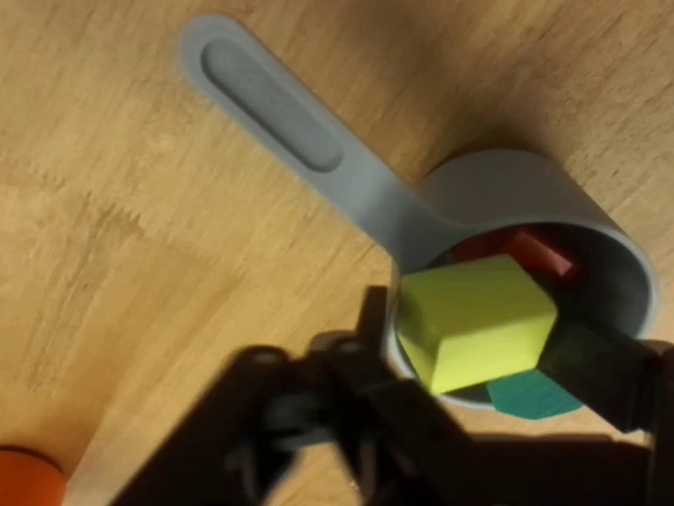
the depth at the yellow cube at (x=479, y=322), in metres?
0.142 m
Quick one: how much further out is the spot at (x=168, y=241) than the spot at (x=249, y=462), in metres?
0.129 m
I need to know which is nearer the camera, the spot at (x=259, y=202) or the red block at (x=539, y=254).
the red block at (x=539, y=254)
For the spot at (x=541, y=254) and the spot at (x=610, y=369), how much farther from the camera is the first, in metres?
0.066 m
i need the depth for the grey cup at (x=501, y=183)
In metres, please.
0.170 m
